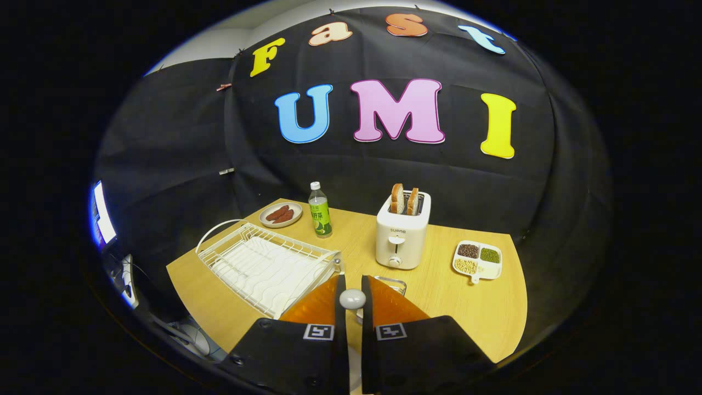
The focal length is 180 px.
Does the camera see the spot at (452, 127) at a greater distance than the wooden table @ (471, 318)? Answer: yes
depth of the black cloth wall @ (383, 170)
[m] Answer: about 0.681 meters
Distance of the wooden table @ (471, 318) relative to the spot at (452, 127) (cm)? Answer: about 66.2 centimeters
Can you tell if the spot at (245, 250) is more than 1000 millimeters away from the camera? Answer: no
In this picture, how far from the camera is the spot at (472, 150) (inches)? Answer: about 20.7 inches
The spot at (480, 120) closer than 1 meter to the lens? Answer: yes
